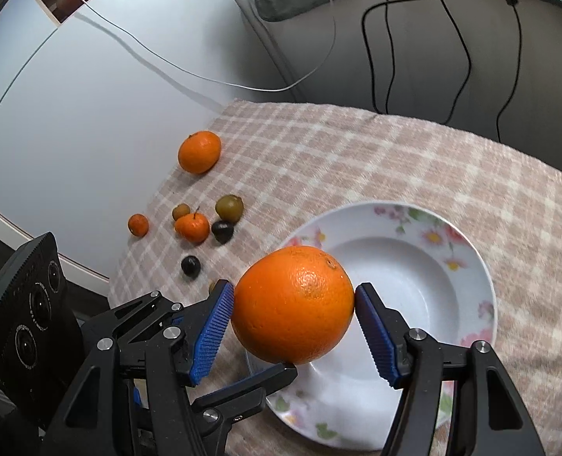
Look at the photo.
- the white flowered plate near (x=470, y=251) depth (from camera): 4.9in.
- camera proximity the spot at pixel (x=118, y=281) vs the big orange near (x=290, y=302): The big orange near (x=290, y=302).
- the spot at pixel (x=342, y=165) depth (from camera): 9.8in.
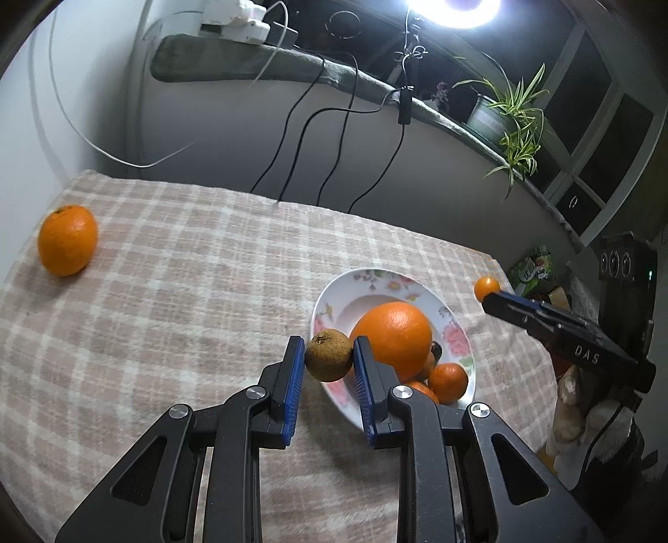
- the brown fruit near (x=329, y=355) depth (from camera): 4.6in.
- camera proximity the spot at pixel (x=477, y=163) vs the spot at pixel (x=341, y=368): The spot at pixel (x=341, y=368).
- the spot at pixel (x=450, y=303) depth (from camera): 13.2in.
